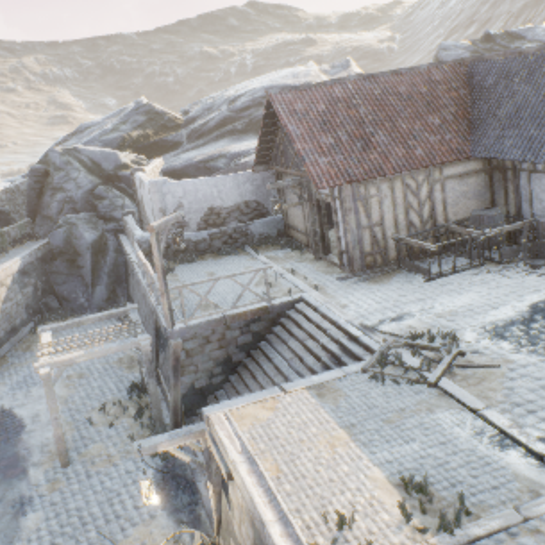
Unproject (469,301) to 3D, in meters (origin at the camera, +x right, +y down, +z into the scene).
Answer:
(4.93, 0.59, 15.50)

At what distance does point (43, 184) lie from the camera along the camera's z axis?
3142 cm

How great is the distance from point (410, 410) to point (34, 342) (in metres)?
19.2

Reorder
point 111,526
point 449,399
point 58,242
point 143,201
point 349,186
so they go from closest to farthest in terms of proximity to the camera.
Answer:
1. point 449,399
2. point 111,526
3. point 349,186
4. point 143,201
5. point 58,242

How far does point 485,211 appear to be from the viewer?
1878cm

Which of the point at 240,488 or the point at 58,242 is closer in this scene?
the point at 240,488

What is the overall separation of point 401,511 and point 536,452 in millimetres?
2462

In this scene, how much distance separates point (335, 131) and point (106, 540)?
42.4 ft

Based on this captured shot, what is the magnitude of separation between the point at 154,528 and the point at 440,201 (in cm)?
1246

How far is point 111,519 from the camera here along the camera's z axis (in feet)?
47.0

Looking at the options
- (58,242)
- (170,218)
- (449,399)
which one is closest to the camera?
(449,399)

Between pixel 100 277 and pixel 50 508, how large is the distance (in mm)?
14476

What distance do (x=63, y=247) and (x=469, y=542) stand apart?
24.4m

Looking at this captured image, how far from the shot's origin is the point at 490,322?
14.2 metres

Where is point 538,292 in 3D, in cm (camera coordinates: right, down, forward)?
(664, 35, 1551)

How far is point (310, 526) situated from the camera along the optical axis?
887cm

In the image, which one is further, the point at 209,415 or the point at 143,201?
the point at 143,201

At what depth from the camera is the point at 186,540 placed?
13.5 metres

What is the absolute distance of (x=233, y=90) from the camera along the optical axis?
4092cm

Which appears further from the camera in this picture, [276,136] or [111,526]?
[276,136]

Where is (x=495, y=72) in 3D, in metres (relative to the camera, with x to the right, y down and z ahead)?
(7.47, -6.84, 19.35)

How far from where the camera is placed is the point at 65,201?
1154 inches

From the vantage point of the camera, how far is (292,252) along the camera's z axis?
21572 mm
